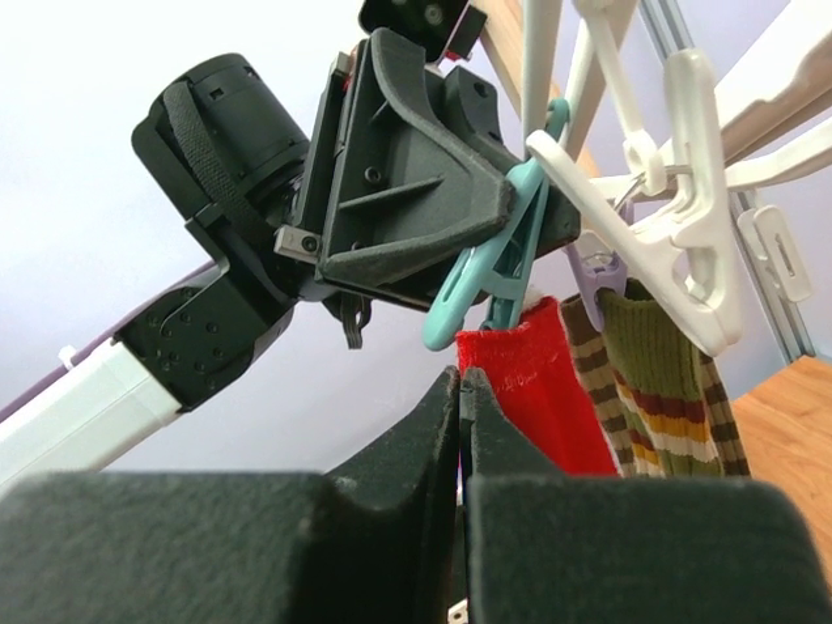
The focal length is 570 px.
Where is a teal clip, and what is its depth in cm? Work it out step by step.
Pixel: (493, 264)
Edge pixels: (469, 247), (527, 280)
Span in pixels = √((527 - 469)² + (280 - 247)²) = 67 px
Real span ≈ 1.9 cm
Depth = focal length × real span / span in pixels = 570 × 1.9 / 67 = 16.2 cm
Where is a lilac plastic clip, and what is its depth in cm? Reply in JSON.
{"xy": [597, 275], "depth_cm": 23.6}
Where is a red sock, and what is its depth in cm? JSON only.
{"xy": [521, 353], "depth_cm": 14.8}
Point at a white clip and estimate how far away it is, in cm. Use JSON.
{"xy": [763, 225], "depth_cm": 26.4}
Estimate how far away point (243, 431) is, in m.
0.711
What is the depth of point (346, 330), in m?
0.320
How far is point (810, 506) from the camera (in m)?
0.569
